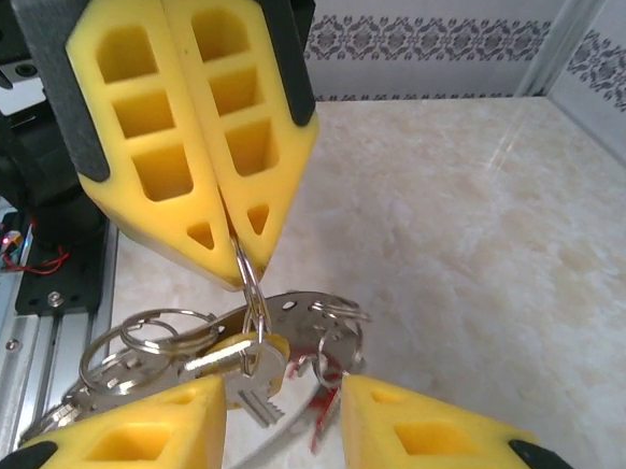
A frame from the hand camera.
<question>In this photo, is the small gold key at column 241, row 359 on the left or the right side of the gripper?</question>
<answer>Left.</answer>
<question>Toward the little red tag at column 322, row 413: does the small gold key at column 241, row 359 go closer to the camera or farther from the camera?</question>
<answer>Farther.</answer>
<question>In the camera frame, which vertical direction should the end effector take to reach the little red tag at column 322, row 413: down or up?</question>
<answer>Down.</answer>
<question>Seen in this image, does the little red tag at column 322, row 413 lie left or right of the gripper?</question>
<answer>Right.</answer>
